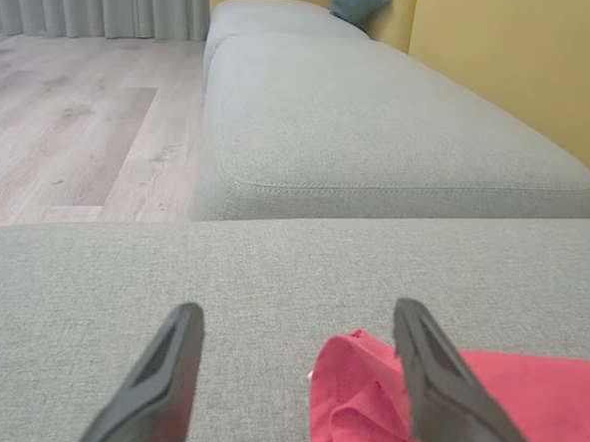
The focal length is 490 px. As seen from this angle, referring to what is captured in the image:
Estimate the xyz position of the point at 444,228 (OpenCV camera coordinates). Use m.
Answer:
(0.135, 0.007, 0.440)

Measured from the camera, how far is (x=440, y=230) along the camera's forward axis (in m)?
0.433

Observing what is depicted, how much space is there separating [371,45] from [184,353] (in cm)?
147.0

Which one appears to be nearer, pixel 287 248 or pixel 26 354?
pixel 26 354

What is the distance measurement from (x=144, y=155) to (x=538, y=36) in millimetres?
1118

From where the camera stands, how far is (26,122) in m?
1.780

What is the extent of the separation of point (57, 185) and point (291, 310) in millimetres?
1218

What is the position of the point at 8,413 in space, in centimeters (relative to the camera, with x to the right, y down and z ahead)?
(-14.0, 9.4, 22.6)

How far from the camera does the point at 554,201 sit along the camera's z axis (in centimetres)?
64.2

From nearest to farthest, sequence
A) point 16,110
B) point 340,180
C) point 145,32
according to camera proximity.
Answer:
1. point 340,180
2. point 16,110
3. point 145,32

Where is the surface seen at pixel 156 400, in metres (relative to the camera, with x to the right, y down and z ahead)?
(-0.022, 0.029, 0.076)

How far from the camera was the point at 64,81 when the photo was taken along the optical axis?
2.334 m

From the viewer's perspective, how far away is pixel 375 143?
66.8 cm

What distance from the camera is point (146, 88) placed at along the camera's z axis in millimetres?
2299

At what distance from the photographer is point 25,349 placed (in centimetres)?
26.7

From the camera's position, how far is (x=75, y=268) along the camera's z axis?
348 mm

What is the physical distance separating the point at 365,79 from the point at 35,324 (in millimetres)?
810

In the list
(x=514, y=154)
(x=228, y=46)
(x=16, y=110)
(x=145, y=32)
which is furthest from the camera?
(x=145, y=32)

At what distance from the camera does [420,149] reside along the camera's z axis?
664 mm

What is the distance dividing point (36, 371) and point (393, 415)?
0.191 meters

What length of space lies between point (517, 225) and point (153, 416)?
44.5 centimetres

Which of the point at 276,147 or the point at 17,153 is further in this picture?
the point at 17,153
